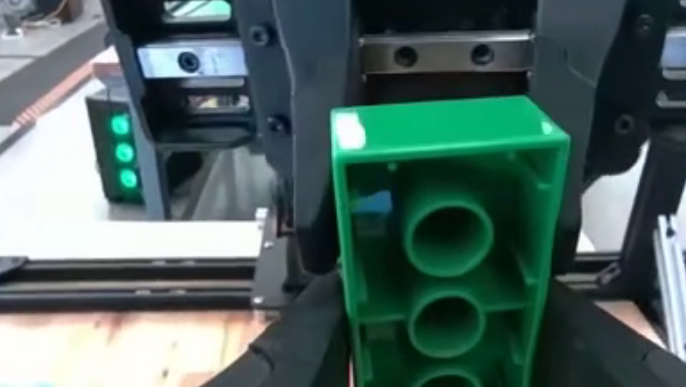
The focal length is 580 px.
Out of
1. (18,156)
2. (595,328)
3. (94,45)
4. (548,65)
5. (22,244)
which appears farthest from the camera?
(94,45)

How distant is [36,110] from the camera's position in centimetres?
351.7

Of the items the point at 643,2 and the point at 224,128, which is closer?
the point at 643,2

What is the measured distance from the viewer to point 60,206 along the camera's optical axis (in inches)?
99.87

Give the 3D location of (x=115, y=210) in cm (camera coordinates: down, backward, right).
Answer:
(7.3, -250.8, -95.2)

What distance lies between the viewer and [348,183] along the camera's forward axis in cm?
8.3

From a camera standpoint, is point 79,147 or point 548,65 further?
point 79,147

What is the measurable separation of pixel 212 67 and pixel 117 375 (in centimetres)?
45.5

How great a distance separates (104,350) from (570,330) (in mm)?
565

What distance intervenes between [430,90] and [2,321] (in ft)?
1.973

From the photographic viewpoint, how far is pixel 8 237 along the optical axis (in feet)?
2.396

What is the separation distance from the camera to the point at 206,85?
0.545 ft

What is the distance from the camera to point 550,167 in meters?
0.079

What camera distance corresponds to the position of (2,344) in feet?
1.872

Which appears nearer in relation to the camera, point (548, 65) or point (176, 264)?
point (548, 65)

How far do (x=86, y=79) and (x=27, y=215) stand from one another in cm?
183.5

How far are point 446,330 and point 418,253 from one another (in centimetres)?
1.6

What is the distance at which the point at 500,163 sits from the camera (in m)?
0.085

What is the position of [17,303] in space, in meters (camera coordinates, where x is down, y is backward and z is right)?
(0.113, -0.612, -0.332)

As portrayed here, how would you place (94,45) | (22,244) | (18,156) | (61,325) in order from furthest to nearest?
(94,45) → (18,156) → (22,244) → (61,325)

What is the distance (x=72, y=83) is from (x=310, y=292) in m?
4.308

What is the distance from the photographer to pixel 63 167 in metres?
2.871

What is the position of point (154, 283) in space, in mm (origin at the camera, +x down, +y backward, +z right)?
(98, -637, -201)
